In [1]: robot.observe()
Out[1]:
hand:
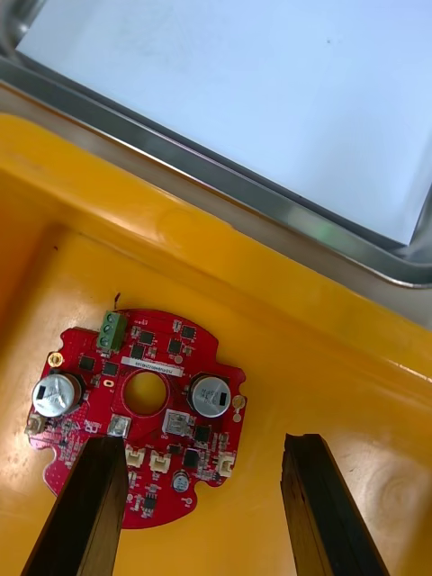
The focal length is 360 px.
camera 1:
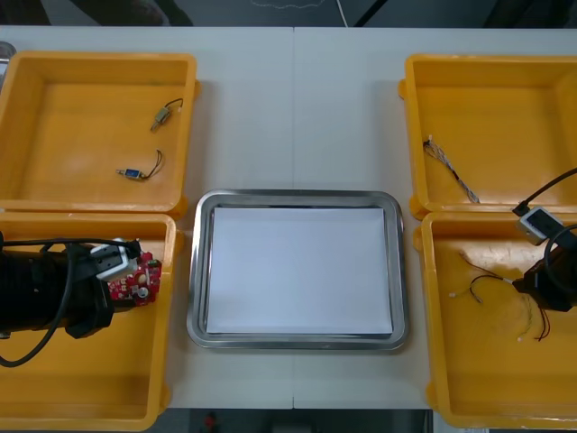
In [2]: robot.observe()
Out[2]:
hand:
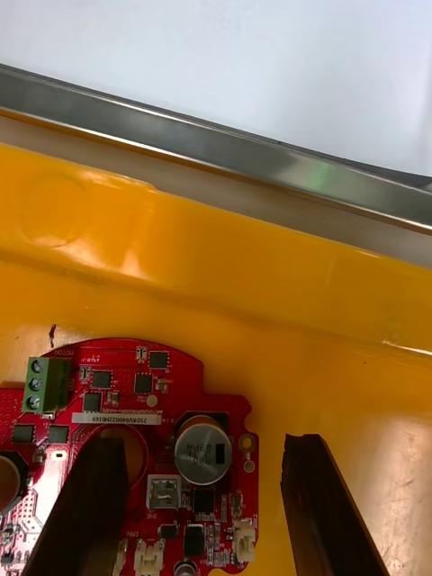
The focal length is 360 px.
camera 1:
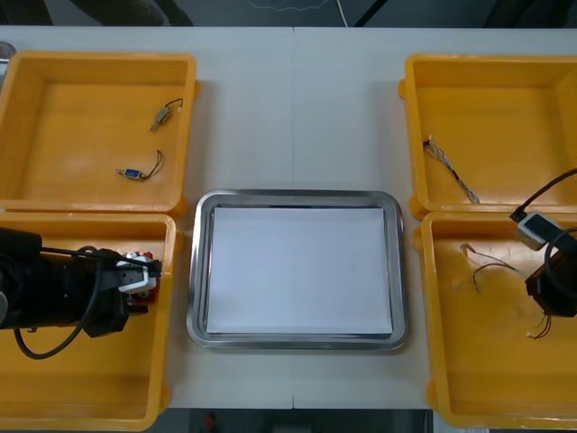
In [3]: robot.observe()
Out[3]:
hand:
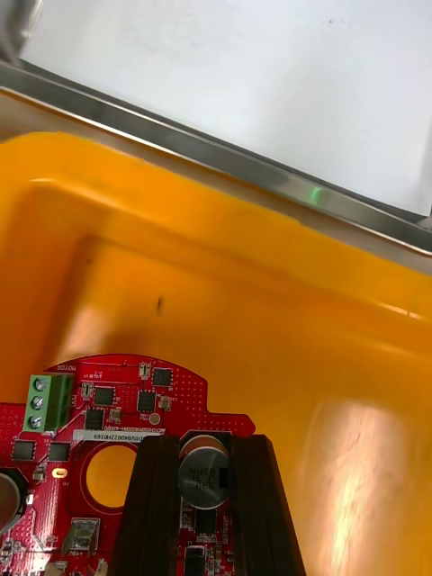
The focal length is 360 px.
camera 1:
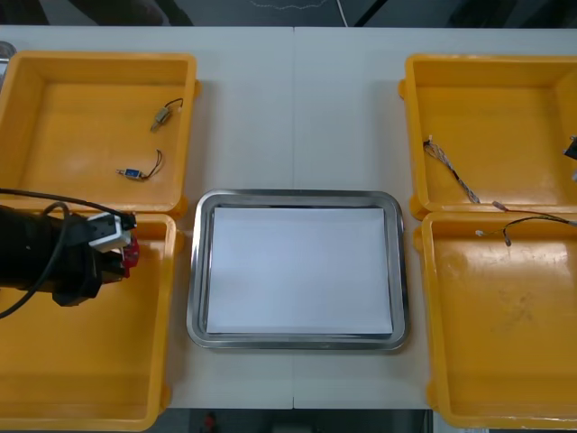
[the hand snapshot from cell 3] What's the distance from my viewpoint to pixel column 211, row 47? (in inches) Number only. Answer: 6.7
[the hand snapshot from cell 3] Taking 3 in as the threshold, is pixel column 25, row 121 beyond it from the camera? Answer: Yes
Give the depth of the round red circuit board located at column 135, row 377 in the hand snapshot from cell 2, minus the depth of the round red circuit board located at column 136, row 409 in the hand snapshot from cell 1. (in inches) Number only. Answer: -1.6
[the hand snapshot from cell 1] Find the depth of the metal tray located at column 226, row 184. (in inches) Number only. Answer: 6.1
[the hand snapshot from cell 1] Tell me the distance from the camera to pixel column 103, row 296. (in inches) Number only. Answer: 6.5
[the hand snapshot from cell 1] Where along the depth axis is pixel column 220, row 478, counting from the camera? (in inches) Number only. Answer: 6.0
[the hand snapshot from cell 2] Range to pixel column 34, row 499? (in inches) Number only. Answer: 4.2
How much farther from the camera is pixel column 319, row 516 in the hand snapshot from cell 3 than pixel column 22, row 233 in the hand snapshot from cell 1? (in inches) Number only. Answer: 0.9
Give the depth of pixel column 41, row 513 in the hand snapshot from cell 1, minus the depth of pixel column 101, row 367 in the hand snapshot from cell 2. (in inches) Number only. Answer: 1.5
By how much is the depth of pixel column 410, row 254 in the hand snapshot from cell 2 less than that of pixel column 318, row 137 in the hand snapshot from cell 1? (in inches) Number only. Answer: 2.0
